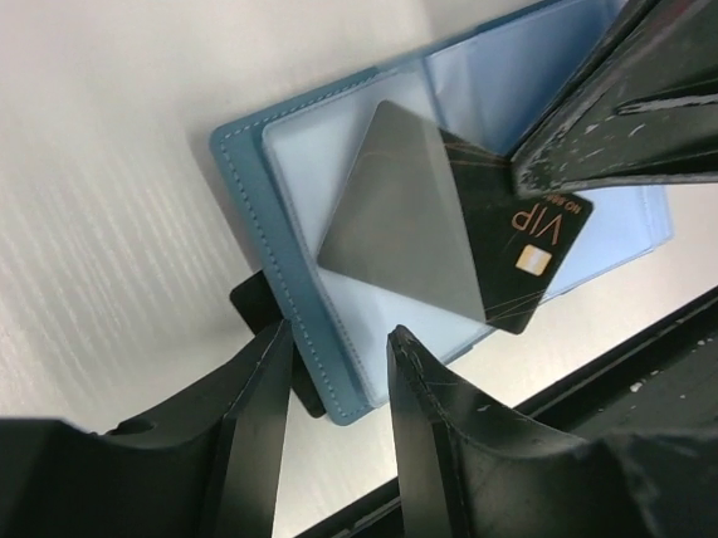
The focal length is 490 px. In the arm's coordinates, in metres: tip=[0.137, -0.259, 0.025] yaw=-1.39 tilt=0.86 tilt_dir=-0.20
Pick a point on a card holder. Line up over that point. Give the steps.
Card holder: at (482, 84)
Spot straight below the gripper: (322, 330)
Gap right in the picture ≈ 0.057 m
Gap up in the picture ≈ 0.082 m
Picture right, in the arm's axes = (cos(yaw), sin(yaw)) = (cos(-1.39), sin(-1.39)) = (0.180, -0.984)
Picture up, in the arm's axes = (-sin(yaw), cos(yaw)) = (0.984, 0.180)
Move = gap right × picture right + gap up × picture up = 0.057 × (0.180, -0.984) + 0.082 × (0.984, 0.180) = (0.091, -0.041) m
New position = tip + move = (0.137, -0.259) + (0.091, -0.041) = (0.228, -0.300) m
Distance to move = √(0.091² + (-0.041)²) = 0.100 m
Lined up already (within 0.02 m)? 0.100 ≥ 0.02, so no
